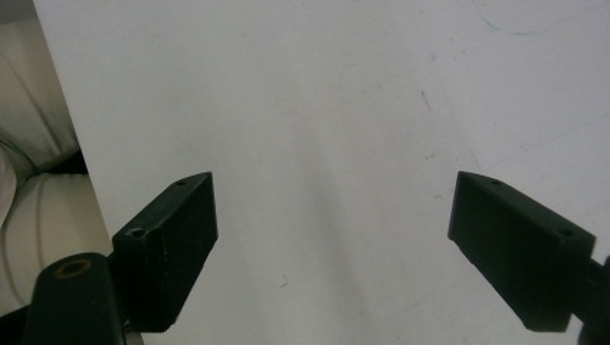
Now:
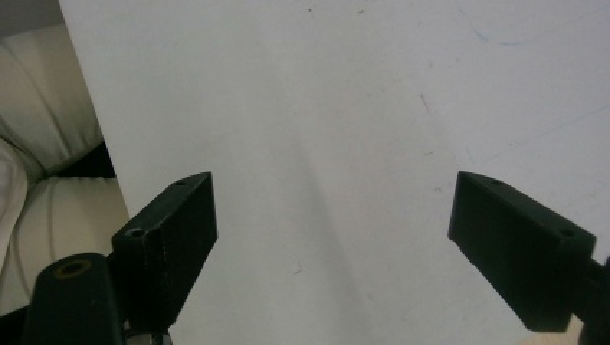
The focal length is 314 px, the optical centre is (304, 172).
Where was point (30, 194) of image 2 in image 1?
[20, 192]
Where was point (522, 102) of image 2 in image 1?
[536, 99]
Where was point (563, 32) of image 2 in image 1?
[585, 19]
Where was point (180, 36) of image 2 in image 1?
[160, 28]
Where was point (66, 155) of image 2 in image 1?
[57, 152]
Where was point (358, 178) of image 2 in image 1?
[351, 184]
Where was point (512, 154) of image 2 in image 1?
[523, 157]
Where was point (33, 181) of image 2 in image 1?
[23, 178]
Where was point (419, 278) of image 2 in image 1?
[416, 293]
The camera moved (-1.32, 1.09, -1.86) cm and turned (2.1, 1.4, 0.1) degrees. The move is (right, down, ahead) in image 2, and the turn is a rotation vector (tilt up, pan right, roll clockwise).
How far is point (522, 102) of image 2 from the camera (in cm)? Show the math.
Match in image 1: (536, 99)
Lens distortion: small
Corrected for the turn = (536, 99) rotated by (-2.1, -1.4, -0.1) degrees = (523, 112)
Disparity in y = 112 - 102 = 10 px
Pixels from centre = 112 - 172 = -60 px
Depth = (focal length × move down - pixels from centre × move ahead) / disparity = (314 × 1.09 - (-60) × (-1.86)) / 10 = (342.26 - 111.6) / 10 = 230.66 / 10 = 23.1 cm
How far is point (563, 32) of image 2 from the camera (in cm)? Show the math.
Match in image 1: (585, 19)
Lens distortion: small
Corrected for the turn = (585, 19) rotated by (-2.1, -1.4, -0.1) degrees = (567, 36)
Disparity in x = 567 - 563 = 4 px, too small to triangulate
Estimated depth ≈ 24.5 cm
